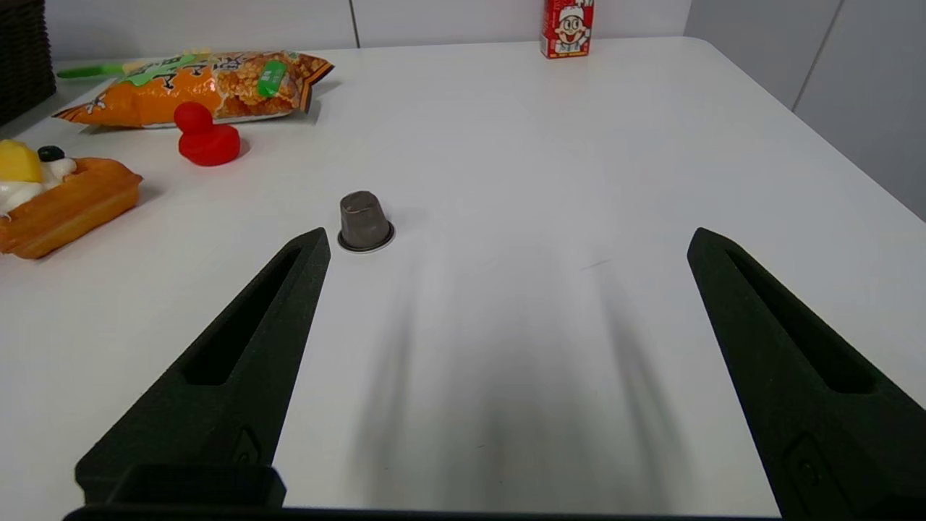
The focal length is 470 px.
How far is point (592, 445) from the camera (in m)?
0.199
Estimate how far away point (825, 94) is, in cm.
50.9
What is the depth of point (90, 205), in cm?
30.2
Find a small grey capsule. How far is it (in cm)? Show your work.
Location: (364, 223)
Edge pixels: (366, 190), (366, 251)
Span in pixels = 251 − 190 = 61 px
Actual span ≈ 3.8 cm
Distance = focal length × actual span ÷ span in pixels = 470 × 3.8 ÷ 61 = 29.3 cm
